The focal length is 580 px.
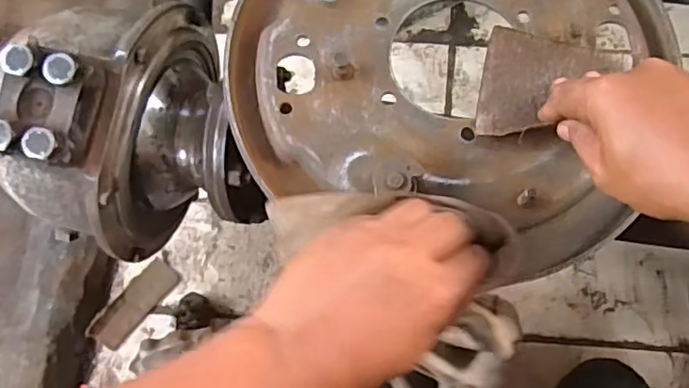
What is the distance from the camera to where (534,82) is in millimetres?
372

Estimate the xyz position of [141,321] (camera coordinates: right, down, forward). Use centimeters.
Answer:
(-23.4, 15.0, 73.7)

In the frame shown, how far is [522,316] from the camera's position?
67.9 cm

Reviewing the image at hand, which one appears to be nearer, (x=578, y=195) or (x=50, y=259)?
(x=578, y=195)

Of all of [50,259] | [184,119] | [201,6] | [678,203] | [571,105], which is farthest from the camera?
[50,259]

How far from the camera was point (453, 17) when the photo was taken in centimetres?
81.5

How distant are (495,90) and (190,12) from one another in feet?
0.801

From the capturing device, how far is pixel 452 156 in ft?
1.200

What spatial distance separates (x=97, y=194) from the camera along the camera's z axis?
39.5cm

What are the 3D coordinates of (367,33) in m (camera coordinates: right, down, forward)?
(0.017, -0.110, 0.393)

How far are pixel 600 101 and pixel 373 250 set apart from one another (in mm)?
138

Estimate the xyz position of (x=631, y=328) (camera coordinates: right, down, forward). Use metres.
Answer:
(0.336, 0.158, 0.647)

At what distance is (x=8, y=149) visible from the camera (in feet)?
1.199

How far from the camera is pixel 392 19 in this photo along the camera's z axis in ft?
1.292

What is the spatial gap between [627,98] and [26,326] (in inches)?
27.57

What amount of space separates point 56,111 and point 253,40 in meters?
0.127

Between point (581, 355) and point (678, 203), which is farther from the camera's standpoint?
point (581, 355)

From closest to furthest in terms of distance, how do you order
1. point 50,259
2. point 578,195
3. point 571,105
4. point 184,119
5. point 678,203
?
point 678,203 < point 571,105 < point 578,195 < point 184,119 < point 50,259

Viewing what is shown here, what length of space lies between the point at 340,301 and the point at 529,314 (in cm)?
47.1

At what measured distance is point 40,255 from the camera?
2.501 ft

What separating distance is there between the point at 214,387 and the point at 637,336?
561 millimetres

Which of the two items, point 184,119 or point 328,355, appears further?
point 184,119

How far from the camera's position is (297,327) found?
0.269m
